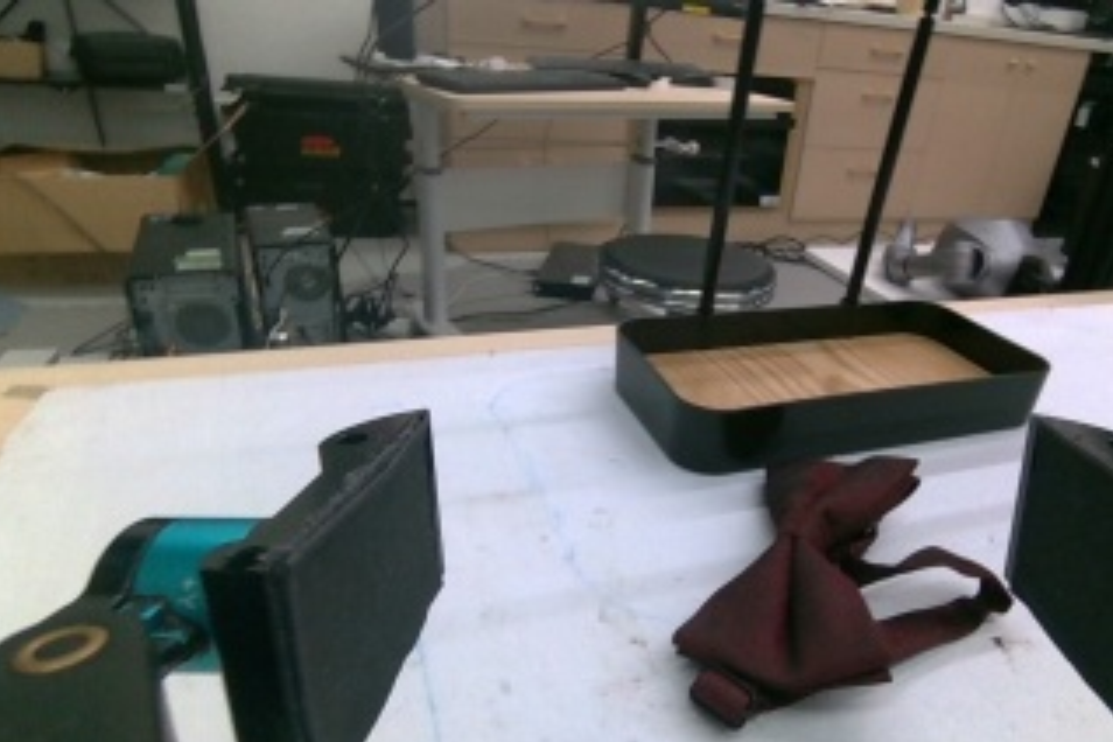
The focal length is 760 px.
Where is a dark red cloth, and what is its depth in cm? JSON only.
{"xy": [782, 638], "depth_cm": 21.3}
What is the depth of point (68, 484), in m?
0.267
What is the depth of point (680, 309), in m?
1.222
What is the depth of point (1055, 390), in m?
0.417
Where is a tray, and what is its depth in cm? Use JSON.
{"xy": [824, 411], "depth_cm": 31.4}
